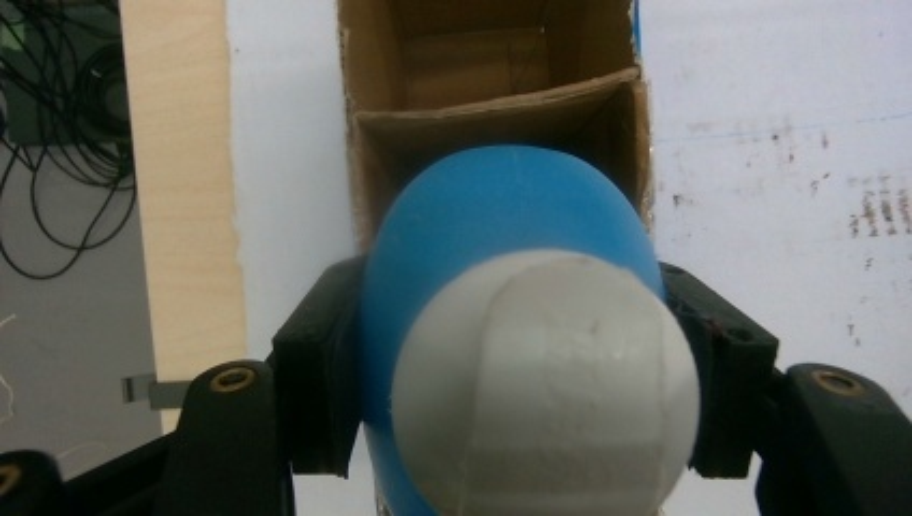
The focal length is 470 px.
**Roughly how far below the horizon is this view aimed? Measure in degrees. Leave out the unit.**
86

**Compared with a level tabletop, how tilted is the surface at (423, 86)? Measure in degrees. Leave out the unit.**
4

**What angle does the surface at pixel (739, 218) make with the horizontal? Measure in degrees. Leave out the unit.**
0

